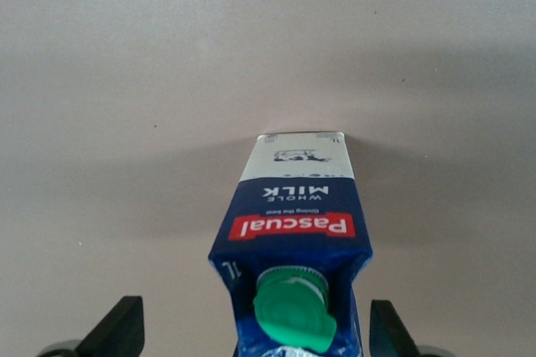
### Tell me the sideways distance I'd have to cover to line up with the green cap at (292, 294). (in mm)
15 mm to the right.

